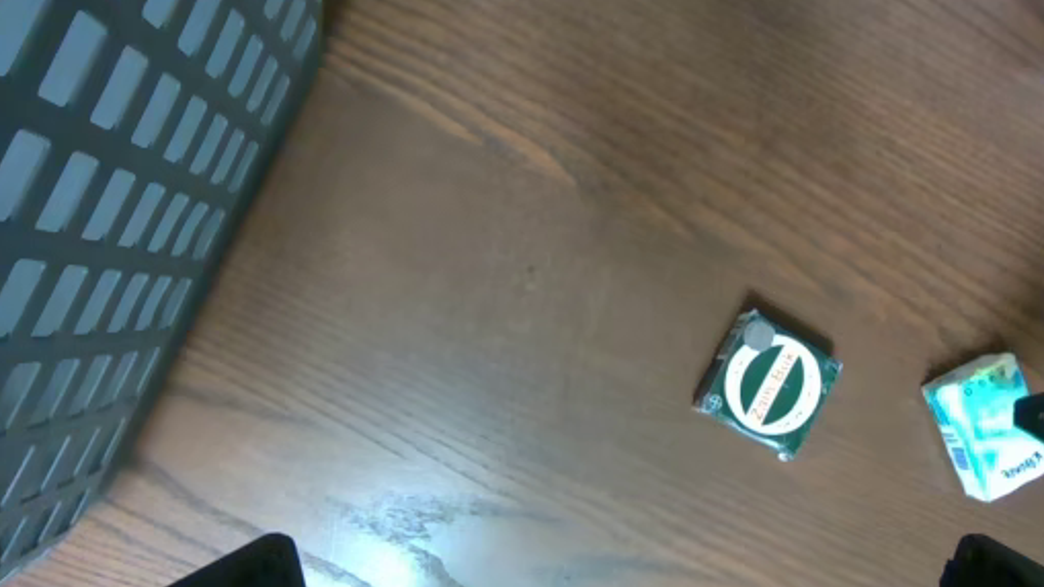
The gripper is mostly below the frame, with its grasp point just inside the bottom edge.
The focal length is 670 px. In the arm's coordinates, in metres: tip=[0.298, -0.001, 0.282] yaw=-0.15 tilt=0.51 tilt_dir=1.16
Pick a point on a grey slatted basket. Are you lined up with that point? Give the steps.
Grey slatted basket: at (136, 70)
Spot straight below the gripper: (544, 415)
Offset right in the image ≈ -0.137 m
Offset up in the image ≈ 0.123 m
Image right, in the arm's axes = (cos(yaw), sin(yaw)) = (cos(-0.15), sin(-0.15)) = (0.989, -0.149)
Image up, in the arm's axes = (-sin(yaw), cos(yaw)) = (0.149, 0.989)
Move = offset right * image right + offset up * image up = -0.137 * (0.989, -0.149) + 0.123 * (0.149, 0.989) = (-0.117, 0.142) m
New position = tip + move = (0.298, -0.001) + (-0.117, 0.142) = (0.181, 0.141) m
Distance to move = sqrt((-0.117)^2 + 0.142^2) = 0.184 m
Lined up (within 0.02 m)? 0.184 >= 0.02, so no
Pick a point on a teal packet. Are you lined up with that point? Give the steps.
Teal packet: at (1004, 458)
Spot straight below the gripper: (544, 415)
Offset right in the image ≈ 0.267 m
Offset up in the image ≈ -0.023 m
Image right, in the arm's axes = (cos(yaw), sin(yaw)) = (cos(-0.15), sin(-0.15)) = (0.989, -0.149)
Image up, in the arm's axes = (-sin(yaw), cos(yaw)) = (0.149, 0.989)
Move = offset right * image right + offset up * image up = 0.267 * (0.989, -0.149) + (-0.023) * (0.149, 0.989) = (0.261, -0.063) m
New position = tip + move = (0.298, -0.001) + (0.261, -0.063) = (0.559, -0.064) m
Distance to move = sqrt(0.261^2 + (-0.063)^2) = 0.268 m
Lined up (within 0.02 m)? 0.268 >= 0.02, so no
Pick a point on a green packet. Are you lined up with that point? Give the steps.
Green packet: at (770, 378)
Spot straight below the gripper: (544, 415)
Offset right in the image ≈ 0.126 m
Offset up in the image ≈ 0.023 m
Image right, in the arm's axes = (cos(yaw), sin(yaw)) = (cos(-0.15), sin(-0.15)) = (0.989, -0.149)
Image up, in the arm's axes = (-sin(yaw), cos(yaw)) = (0.149, 0.989)
Move = offset right * image right + offset up * image up = 0.126 * (0.989, -0.149) + 0.023 * (0.149, 0.989) = (0.128, 0.004) m
New position = tip + move = (0.298, -0.001) + (0.128, 0.004) = (0.426, 0.003) m
Distance to move = sqrt(0.128^2 + 0.004^2) = 0.128 m
Lined up (within 0.02 m)? 0.128 >= 0.02, so no
